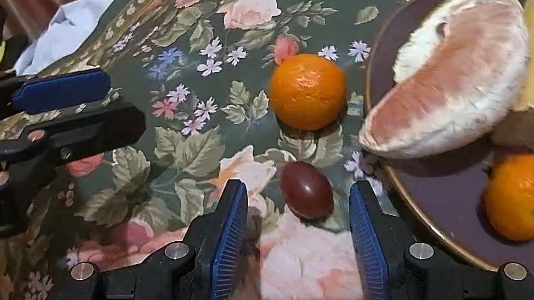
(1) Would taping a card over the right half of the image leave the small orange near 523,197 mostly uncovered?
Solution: no
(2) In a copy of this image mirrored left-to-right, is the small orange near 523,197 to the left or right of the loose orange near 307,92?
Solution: left
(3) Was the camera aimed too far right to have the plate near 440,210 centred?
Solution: no
